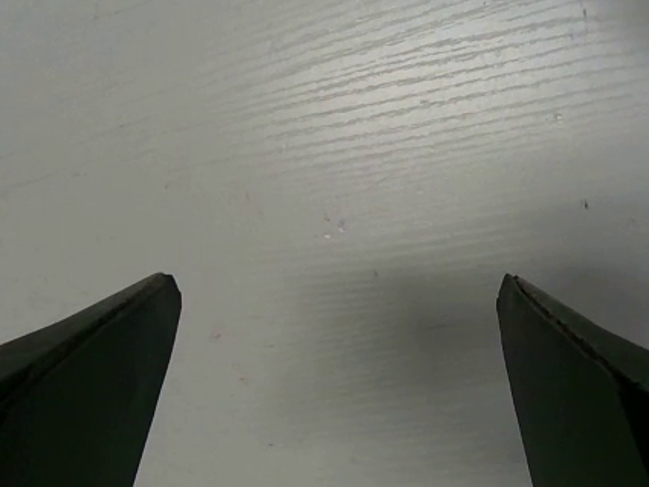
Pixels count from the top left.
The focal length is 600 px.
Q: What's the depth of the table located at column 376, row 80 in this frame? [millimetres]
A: ~222 mm
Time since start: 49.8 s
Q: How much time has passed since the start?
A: 49.8 seconds have passed since the start.
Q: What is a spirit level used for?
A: Checking if a surface is level.
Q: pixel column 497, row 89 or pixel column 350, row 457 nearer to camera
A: pixel column 497, row 89
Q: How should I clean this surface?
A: Wipe gently with a soft cloth.
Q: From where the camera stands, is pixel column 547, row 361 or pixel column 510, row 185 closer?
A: pixel column 547, row 361
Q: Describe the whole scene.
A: A pale greyish surface with a wood-grain texture fills the view, with a few tiny specks and marks on it. Two dark gripper fingers reach in from the lower left and lower right. Nothing is held between them, and light reflects off the upper part of the surface.
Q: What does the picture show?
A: It shows two dark gripper fingers over a bare, pale surface with a wood-grain texture.
